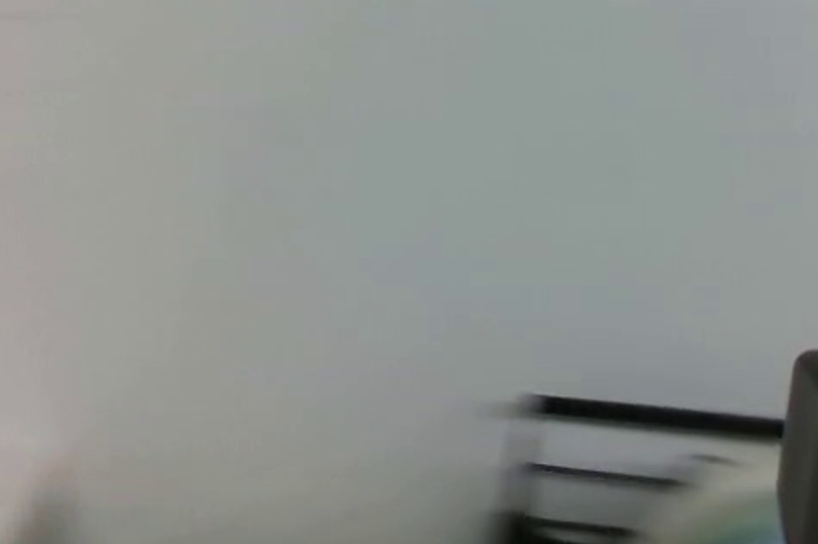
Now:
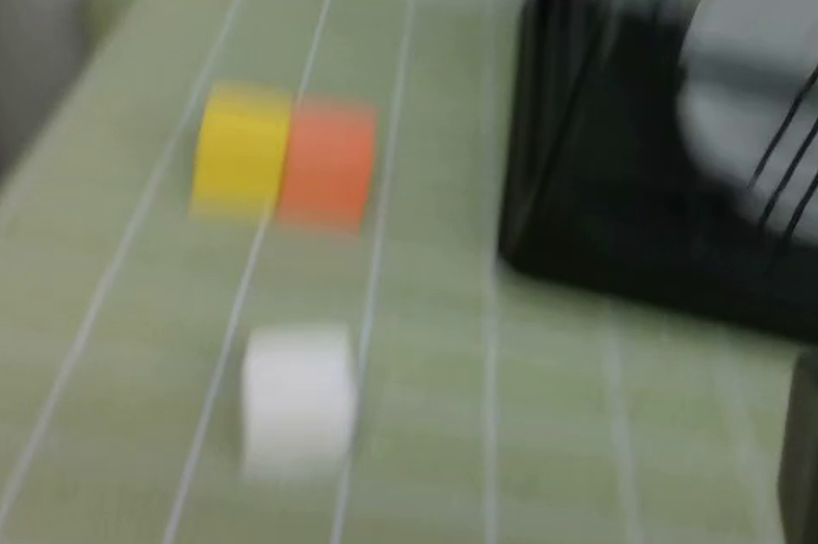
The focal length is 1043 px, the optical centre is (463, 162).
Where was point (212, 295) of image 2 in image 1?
out of view
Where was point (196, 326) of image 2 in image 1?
out of view
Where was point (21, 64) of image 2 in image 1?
out of view
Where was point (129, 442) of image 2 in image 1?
out of view
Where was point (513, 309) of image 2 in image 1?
out of view
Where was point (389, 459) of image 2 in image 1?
out of view
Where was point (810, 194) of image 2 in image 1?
out of view
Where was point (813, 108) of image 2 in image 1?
out of view
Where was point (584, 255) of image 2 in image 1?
out of view
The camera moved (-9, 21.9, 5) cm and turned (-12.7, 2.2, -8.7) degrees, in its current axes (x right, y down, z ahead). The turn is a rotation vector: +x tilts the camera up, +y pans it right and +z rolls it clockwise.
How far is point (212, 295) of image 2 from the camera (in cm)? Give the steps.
In image 1: out of view, so can't triangulate
Depth ~ 42.1 cm
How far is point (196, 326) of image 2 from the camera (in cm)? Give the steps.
In image 1: out of view, so can't triangulate
Depth ~ 40.5 cm
